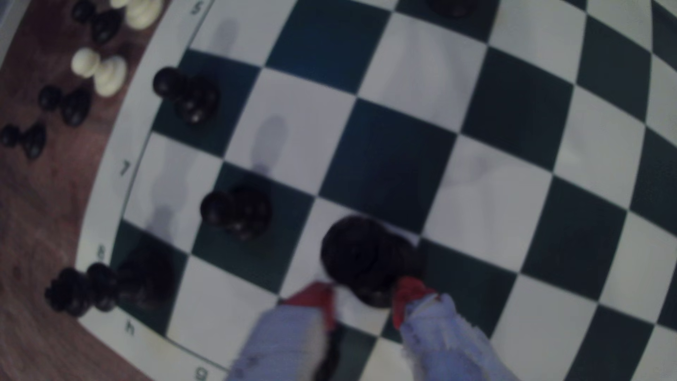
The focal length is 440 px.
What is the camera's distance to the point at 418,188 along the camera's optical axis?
5.58 inches

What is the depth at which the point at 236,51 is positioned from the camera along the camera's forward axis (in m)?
0.151

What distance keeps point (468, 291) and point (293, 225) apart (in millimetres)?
62

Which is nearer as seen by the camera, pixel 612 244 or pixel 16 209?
pixel 612 244

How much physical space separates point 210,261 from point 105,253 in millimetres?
52

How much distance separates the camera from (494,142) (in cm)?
14.0

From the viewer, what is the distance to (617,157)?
0.443 feet

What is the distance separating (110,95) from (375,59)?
0.114 m

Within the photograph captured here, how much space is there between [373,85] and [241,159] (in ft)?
0.172

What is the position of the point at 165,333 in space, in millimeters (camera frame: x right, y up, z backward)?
(-74, -52, -147)

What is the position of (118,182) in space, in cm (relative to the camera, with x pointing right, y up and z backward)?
(-9.6, 0.7, -15.2)

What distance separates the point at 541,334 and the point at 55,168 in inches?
8.59

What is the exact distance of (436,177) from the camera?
0.141 metres

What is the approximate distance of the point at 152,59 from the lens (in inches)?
6.08

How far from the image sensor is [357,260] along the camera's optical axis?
12.5 cm

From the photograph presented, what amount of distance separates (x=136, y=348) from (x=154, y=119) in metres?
0.094

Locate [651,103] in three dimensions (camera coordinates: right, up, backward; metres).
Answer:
(0.123, 0.040, -0.134)

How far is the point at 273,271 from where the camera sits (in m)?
0.145

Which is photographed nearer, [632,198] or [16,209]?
[632,198]

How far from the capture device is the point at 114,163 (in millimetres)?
153
